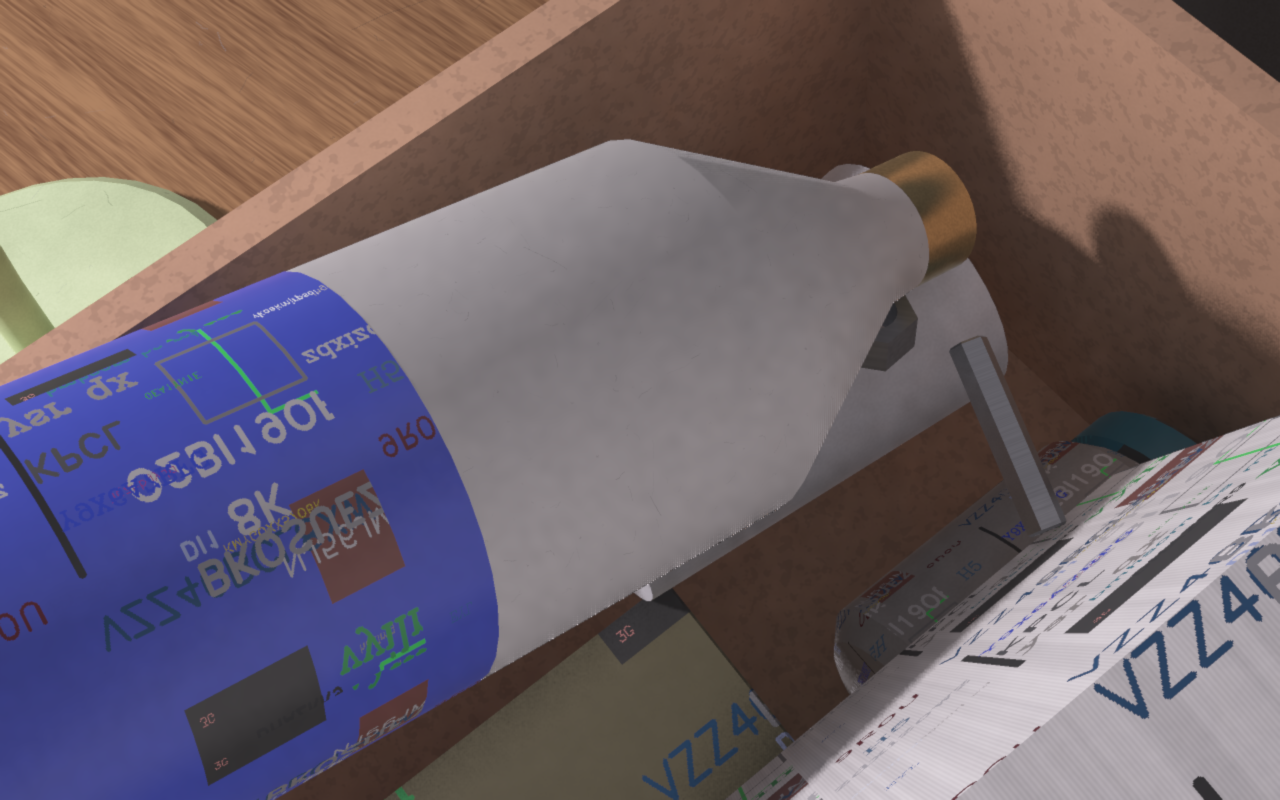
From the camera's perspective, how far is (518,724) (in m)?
0.421

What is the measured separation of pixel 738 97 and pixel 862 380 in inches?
3.56

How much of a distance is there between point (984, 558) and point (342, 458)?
19.2 centimetres

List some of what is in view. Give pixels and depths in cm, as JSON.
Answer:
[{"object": "bottle", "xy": [424, 458], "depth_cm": 28.1}]

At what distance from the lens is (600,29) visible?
38.7 cm

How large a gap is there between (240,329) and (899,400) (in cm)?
18.7

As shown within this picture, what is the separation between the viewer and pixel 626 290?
307mm

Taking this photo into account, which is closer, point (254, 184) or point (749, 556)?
point (749, 556)

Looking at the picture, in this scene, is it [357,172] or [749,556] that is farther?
[749,556]

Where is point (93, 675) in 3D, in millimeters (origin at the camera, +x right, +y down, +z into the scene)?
(-83, 42, 252)

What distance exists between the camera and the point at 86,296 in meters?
0.543

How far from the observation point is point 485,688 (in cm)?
48.4

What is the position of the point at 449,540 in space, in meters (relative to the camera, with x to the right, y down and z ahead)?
(-0.033, 0.024, 0.283)

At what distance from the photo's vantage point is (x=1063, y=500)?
16.28 inches

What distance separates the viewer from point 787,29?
17.30 inches

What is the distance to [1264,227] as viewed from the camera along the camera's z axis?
37.2cm

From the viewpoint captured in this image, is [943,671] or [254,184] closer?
[943,671]

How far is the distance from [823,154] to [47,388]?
28.4 cm
